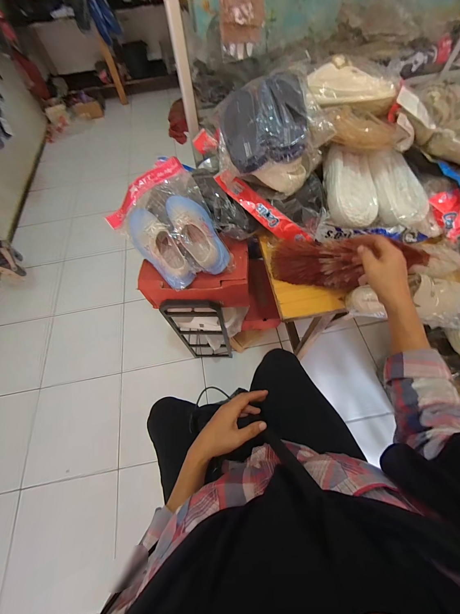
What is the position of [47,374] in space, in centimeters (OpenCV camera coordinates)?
(-98.6, 36.6, 128.3)

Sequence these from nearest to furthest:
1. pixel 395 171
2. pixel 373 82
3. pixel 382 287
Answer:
pixel 382 287 → pixel 373 82 → pixel 395 171

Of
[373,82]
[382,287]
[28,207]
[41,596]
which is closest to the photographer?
[382,287]

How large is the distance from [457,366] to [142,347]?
1.38m

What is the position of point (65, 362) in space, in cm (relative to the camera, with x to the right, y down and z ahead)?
(-91.7, 30.9, 132.4)

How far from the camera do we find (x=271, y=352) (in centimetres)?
69.2

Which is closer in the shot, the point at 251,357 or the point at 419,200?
the point at 419,200

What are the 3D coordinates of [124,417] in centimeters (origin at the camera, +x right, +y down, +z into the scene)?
(-50.7, 52.6, 113.7)

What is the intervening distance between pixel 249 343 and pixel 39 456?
114.8 cm

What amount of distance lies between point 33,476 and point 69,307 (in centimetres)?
90.0

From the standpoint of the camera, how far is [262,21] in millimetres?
522

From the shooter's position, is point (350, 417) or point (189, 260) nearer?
point (189, 260)

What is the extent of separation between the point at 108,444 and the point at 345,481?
1397 mm

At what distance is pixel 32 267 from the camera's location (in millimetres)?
1409

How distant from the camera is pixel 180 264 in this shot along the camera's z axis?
0.59m

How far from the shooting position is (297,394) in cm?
65.0

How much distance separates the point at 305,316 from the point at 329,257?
0.479ft

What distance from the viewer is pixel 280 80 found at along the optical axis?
0.47m

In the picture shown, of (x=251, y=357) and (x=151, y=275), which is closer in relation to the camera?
(x=151, y=275)

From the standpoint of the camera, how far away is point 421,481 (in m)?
0.23

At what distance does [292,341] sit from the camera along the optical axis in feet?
3.44

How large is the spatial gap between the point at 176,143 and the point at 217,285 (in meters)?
2.11

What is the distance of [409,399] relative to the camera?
0.34 metres
